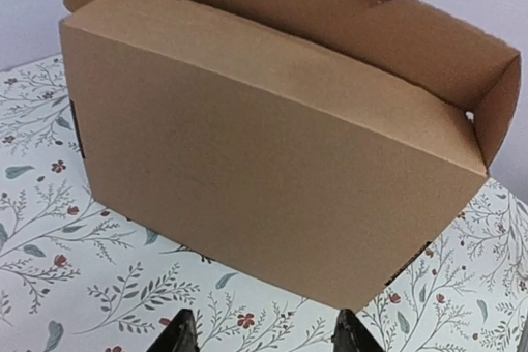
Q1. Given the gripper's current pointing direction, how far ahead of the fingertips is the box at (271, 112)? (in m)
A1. 0.103

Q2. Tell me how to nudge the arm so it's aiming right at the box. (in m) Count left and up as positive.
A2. [-0.003, 0.028]

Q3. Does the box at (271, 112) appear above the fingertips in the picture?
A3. yes

